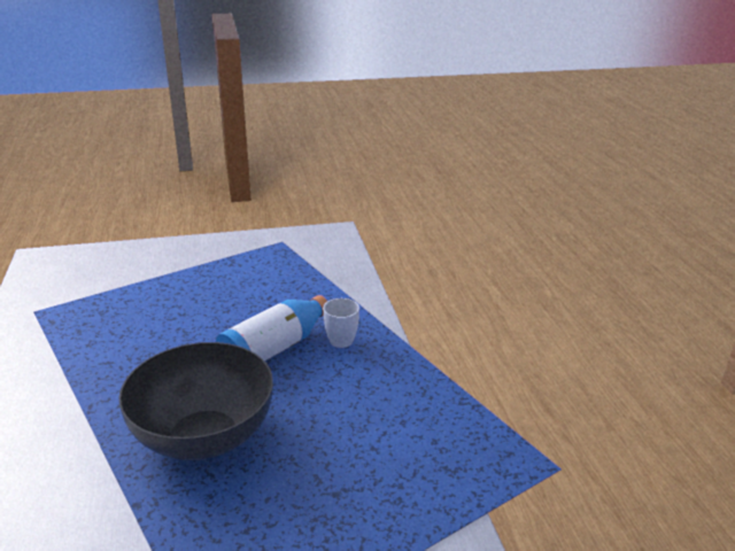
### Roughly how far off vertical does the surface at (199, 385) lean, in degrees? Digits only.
44

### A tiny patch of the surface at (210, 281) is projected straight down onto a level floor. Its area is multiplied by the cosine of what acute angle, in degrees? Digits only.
0

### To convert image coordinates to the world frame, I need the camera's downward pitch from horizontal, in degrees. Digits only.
30

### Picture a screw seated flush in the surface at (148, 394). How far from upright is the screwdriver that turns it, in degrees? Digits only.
58

